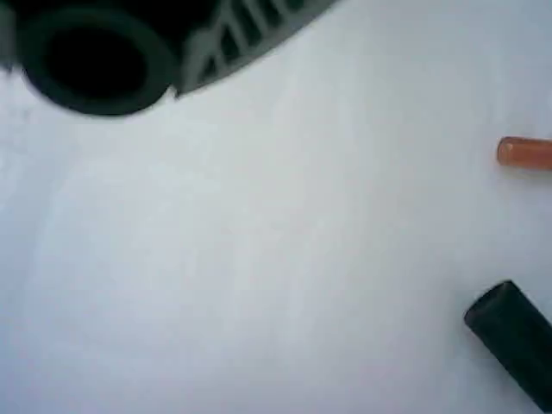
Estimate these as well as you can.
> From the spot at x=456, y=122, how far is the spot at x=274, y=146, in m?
0.108 metres.
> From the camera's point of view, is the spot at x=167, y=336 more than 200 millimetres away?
Yes.
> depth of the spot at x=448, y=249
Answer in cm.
24.7 centimetres.
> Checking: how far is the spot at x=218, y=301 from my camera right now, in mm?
265 millimetres.
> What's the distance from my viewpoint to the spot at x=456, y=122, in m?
0.232 metres.
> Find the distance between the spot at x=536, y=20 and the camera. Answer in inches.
8.6 inches.
